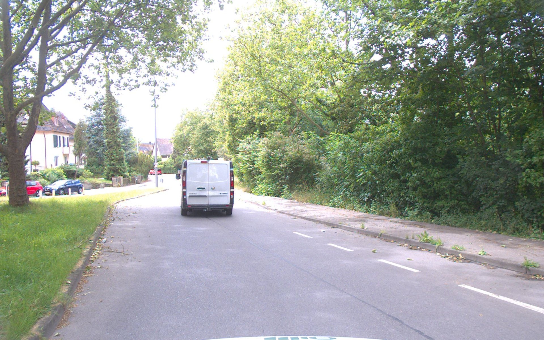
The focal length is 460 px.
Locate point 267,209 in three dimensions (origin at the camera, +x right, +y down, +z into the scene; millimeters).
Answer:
(-395, 1701, 19250)

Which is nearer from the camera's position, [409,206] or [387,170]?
[409,206]

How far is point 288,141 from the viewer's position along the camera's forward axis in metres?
26.5

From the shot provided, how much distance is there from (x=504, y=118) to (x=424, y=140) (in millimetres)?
2294

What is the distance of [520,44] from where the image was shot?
9.34 m

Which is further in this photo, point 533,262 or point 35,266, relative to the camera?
point 533,262

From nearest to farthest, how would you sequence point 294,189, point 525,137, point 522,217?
point 522,217, point 525,137, point 294,189

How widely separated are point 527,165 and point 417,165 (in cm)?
358

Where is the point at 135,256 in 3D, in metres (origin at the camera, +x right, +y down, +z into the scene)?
(-2.59, 1.56, 8.41)

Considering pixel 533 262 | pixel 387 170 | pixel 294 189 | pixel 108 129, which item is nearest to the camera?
pixel 533 262

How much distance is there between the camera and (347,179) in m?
18.1

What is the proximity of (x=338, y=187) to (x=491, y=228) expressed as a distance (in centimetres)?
1012

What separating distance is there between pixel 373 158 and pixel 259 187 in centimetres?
1469

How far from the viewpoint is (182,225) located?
527 inches

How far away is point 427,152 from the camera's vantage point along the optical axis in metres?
13.5

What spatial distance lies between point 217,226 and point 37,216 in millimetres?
5180

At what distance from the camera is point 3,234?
904cm

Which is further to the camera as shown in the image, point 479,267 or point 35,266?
point 479,267

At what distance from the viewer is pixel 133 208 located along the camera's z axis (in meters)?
19.2

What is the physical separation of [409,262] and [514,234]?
11.1ft

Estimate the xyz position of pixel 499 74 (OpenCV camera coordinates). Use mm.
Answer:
(5552, -2196, 11388)

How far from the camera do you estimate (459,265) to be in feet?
25.1

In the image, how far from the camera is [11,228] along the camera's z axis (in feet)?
32.4
